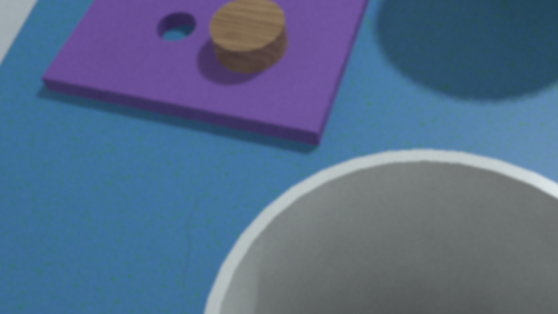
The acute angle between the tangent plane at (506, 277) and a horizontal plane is 90 deg.
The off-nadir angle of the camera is 35 deg.
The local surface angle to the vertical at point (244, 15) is 90 deg.
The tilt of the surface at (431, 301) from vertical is 0 deg.
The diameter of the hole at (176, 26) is 2.0 cm.
